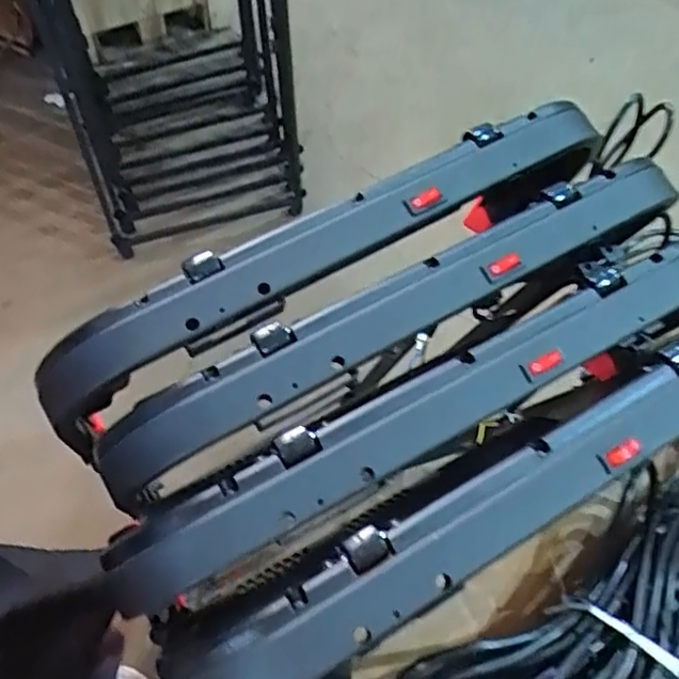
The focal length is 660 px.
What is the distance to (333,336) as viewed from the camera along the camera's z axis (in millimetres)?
405

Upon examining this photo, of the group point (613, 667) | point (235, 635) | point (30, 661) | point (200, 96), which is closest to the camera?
point (235, 635)

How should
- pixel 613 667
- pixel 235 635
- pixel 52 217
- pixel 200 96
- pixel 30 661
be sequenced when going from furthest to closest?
pixel 200 96 → pixel 52 217 → pixel 30 661 → pixel 613 667 → pixel 235 635

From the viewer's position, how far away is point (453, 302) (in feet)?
1.379

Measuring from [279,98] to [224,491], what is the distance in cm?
164.7

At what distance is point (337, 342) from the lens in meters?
0.405

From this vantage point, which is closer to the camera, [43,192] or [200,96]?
[43,192]

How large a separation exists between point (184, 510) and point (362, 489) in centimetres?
9.9

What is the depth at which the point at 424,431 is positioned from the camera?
0.385 metres

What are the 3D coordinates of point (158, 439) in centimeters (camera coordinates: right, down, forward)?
(-10.6, 5.9, 38.9)

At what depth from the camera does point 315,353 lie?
403 mm

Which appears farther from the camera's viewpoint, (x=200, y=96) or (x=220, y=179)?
(x=200, y=96)

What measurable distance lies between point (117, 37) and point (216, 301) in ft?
6.424

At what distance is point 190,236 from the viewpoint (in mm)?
1594

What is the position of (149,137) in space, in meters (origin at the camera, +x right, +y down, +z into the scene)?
(-0.527, -0.562, 1.841)

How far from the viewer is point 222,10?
207.5 cm

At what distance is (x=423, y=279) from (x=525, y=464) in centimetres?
13.0

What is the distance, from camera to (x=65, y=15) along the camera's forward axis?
1.687 meters

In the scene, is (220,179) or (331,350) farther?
(220,179)

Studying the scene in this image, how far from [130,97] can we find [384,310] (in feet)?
6.130

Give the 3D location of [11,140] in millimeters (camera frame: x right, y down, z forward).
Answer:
(-880, -534, 1775)

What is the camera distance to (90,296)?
146.2cm

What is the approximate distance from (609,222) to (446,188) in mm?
115
